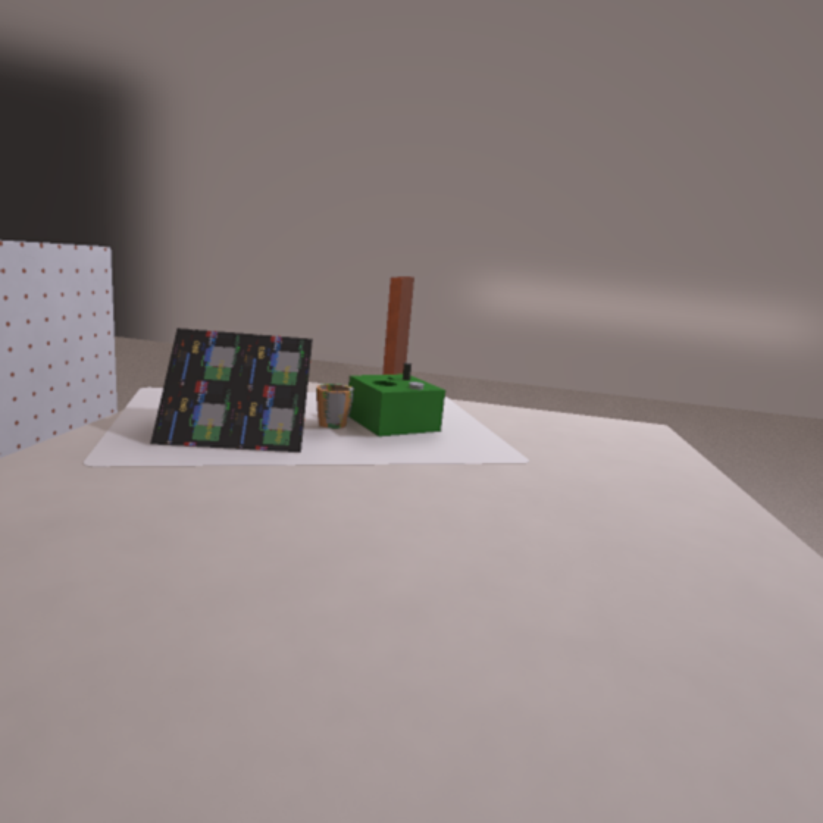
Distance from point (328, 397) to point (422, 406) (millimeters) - 131 mm
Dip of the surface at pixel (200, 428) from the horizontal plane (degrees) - 49 deg
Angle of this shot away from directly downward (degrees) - 75 deg
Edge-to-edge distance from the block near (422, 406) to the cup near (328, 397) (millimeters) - 14 mm
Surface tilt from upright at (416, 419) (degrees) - 0 deg
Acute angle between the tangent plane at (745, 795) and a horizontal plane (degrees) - 0 deg
